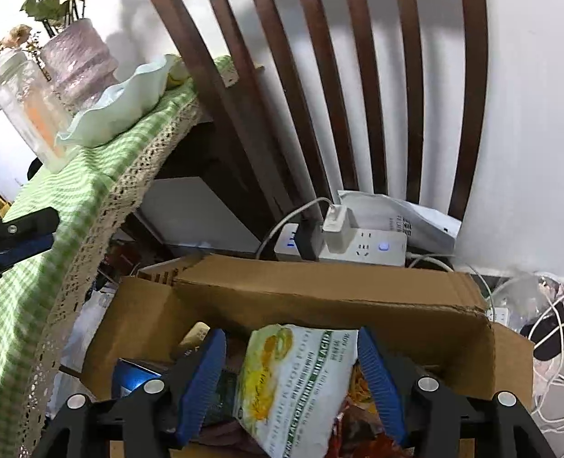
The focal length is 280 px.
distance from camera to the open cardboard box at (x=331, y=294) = 22 centimeters
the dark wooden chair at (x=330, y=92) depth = 32 centimeters
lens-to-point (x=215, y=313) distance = 30 centimeters
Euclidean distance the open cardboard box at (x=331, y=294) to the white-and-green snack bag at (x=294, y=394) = 9 centimeters
